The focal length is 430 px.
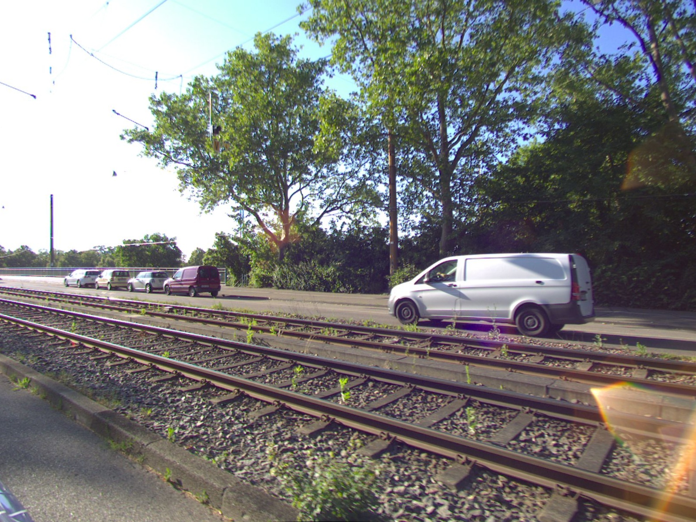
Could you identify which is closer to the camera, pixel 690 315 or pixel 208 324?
pixel 208 324

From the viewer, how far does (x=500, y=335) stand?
10.4 metres

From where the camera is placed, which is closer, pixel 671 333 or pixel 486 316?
pixel 486 316

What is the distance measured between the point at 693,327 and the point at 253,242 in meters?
25.8

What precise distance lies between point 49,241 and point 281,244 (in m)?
46.7

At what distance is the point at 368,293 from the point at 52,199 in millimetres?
55856

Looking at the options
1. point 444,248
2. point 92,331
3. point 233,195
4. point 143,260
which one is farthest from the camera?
point 143,260

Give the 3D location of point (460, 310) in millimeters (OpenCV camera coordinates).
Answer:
(2787, 1191, 10964)

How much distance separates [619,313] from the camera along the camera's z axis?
8.97 meters

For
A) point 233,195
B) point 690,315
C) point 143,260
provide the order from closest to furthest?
point 690,315, point 233,195, point 143,260

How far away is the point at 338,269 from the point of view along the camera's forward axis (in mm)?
25602

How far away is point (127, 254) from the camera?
164ft

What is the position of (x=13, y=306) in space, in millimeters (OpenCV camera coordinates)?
(-12331, 1636, 15378)

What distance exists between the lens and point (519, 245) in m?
21.2

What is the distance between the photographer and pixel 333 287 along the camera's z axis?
25.8 meters

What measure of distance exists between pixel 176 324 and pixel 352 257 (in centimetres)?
1748

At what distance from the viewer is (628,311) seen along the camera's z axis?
890 centimetres

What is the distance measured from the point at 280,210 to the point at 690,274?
25.6 metres

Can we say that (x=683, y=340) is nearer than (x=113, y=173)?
Yes

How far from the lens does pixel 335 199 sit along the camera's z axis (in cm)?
3604

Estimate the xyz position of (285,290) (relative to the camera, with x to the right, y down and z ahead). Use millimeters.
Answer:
(-4217, 1895, 28730)

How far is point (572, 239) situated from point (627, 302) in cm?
920

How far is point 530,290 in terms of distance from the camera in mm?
9985
